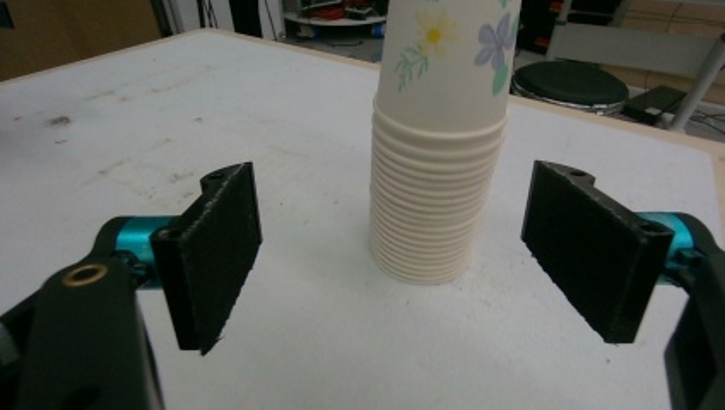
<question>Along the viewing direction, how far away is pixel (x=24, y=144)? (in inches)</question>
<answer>15.0in</answer>
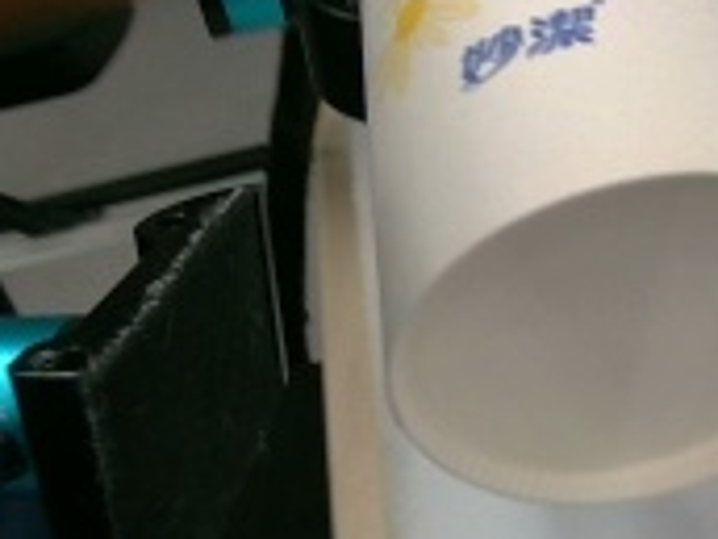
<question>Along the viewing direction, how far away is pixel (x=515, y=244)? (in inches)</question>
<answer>3.1in</answer>
